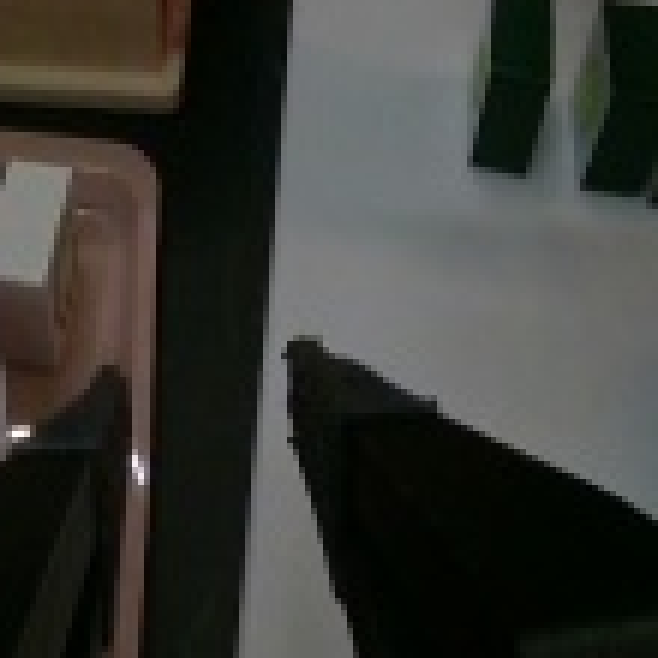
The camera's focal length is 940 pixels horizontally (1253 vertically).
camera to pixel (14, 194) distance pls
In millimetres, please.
270 mm
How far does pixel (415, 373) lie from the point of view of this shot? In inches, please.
11.7 in
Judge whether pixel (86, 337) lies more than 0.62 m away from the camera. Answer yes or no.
no
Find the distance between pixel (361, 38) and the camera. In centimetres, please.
35.6 cm
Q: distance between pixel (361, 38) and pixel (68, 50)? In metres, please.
0.110 m
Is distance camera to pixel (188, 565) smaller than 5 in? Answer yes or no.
no
